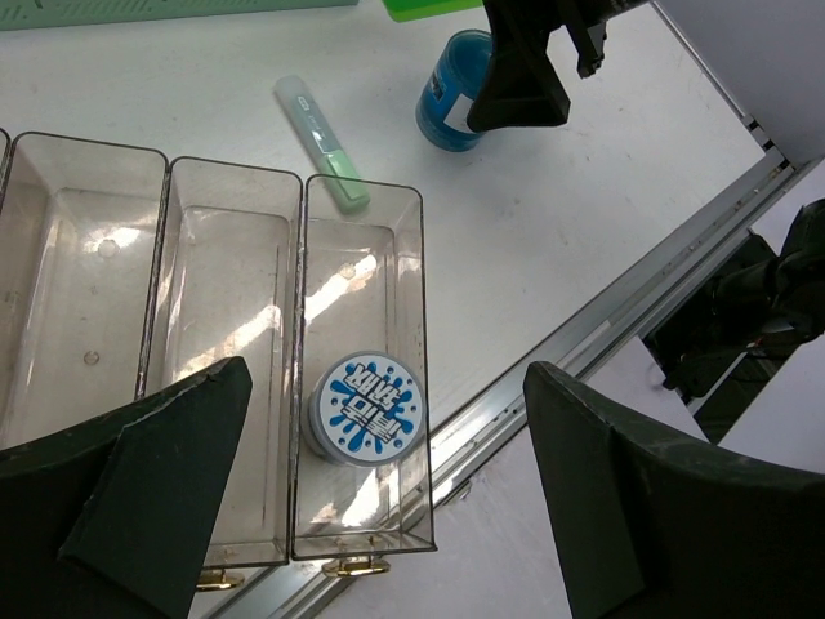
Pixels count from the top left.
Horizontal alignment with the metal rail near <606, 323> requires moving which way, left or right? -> Right.
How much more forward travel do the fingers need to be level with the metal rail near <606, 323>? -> 19.1 centimeters.
